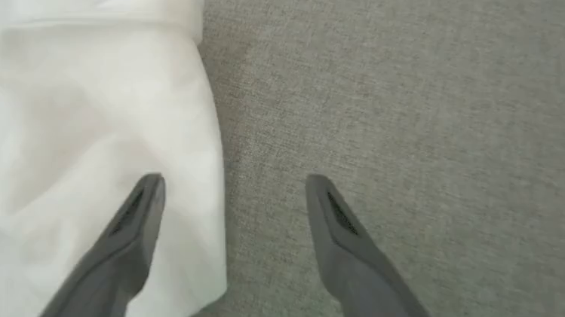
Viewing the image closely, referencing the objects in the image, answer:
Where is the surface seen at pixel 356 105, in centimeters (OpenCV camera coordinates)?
(3.2, -2.3, 17.0)

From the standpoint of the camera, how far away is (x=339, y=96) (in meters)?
0.171

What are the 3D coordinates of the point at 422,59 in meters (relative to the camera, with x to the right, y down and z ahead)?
(0.066, -0.047, 0.183)

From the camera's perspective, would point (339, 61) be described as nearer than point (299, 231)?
No

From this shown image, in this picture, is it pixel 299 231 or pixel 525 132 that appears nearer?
pixel 299 231

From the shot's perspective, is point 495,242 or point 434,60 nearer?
point 495,242

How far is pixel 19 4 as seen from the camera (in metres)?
0.170

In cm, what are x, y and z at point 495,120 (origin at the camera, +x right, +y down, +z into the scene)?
(9.2, -1.6, 17.1)

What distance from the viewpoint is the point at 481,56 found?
0.186 meters

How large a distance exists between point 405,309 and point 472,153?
111 millimetres

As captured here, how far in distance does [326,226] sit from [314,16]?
0.431ft

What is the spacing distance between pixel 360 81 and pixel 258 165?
2.47 inches

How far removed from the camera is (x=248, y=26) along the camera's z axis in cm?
18.6

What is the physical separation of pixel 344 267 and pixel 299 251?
59mm

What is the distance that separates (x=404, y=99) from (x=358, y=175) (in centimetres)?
4.4

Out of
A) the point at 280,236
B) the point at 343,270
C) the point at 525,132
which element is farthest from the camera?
the point at 525,132

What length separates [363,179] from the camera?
6.15 inches

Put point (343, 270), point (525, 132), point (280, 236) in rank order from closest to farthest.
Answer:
point (343, 270) < point (280, 236) < point (525, 132)

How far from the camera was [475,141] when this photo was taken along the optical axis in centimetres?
16.6

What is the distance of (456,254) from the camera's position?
0.147m

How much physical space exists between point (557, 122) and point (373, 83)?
80 mm

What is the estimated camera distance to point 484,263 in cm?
14.7

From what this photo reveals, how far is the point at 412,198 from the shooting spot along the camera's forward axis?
6.09 inches
